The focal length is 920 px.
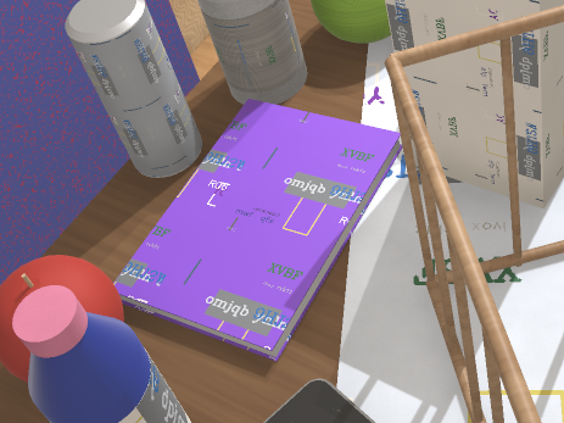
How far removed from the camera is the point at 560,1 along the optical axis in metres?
0.48

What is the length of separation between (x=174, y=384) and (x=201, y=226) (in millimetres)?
111

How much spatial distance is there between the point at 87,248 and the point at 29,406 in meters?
0.12

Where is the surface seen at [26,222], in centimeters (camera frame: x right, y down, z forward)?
(-27.3, 1.2, 98.9)

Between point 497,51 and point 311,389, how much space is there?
0.21 metres

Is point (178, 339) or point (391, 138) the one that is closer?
point (178, 339)

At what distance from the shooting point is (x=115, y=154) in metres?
1.07

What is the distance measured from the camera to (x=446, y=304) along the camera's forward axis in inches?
18.95

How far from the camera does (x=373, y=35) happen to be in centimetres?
67.8

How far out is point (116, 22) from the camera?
1.865ft

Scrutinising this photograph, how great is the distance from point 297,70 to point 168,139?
0.12 metres

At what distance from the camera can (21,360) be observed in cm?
52.2

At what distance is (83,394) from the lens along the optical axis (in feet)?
1.38

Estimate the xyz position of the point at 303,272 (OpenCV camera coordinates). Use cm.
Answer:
(1.3, 3.7, 56.5)

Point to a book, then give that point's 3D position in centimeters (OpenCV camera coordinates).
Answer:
[260,226], at (-1.4, 0.9, 59.7)

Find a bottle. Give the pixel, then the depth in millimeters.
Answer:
(247, 12), 625 millimeters

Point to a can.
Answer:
[134, 81]

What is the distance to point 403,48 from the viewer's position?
1.758 ft
